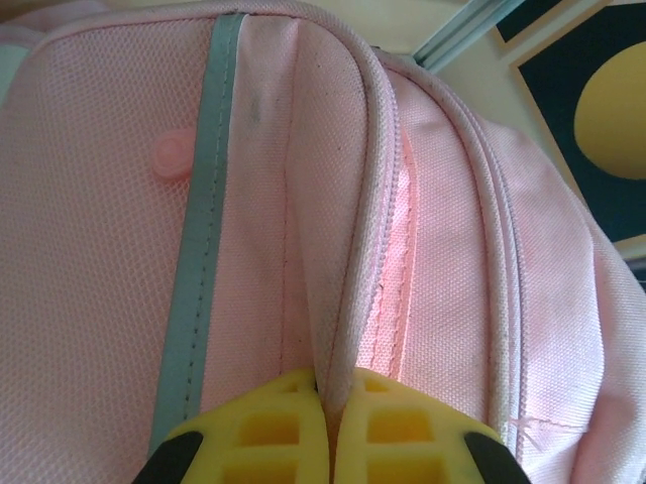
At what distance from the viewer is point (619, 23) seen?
0.524m

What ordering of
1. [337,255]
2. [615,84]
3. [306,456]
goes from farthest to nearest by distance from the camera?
[615,84]
[337,255]
[306,456]

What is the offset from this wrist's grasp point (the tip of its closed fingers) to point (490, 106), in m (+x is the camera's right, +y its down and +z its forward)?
(0.284, -0.268, 0.577)

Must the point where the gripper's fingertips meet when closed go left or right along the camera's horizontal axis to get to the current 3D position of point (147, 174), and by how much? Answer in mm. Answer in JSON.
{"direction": "left", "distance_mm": 51}

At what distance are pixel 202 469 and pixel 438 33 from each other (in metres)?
0.751

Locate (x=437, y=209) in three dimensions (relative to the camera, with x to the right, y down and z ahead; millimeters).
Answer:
(35, -11, 120)

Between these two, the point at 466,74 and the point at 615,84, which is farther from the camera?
the point at 466,74

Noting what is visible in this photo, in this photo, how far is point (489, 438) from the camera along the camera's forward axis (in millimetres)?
63

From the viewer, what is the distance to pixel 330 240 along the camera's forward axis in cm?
8.9

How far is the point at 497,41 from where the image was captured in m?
0.634

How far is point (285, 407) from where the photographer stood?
0.072 m

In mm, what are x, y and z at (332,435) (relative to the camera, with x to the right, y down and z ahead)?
(2, 32, 67)

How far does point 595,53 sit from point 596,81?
0.036 m

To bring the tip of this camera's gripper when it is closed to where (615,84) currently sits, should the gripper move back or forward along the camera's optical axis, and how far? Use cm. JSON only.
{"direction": "forward", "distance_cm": 45.1}

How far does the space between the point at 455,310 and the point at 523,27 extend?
0.658 metres

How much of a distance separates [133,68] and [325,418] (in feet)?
0.371

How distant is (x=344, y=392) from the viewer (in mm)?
76

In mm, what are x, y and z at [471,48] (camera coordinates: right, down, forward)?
(253, -329, 665)

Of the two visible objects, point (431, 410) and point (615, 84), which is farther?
point (615, 84)

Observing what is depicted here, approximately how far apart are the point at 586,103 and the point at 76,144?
0.670 meters

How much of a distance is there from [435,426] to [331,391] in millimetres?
20

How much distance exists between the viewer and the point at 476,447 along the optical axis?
6.0cm

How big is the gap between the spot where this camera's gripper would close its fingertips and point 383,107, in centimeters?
6.8

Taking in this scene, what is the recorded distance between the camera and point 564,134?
604 millimetres

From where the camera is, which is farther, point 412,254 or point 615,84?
point 615,84

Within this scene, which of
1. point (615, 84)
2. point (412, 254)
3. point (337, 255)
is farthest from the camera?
point (615, 84)

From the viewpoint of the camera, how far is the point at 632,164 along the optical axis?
0.556 meters
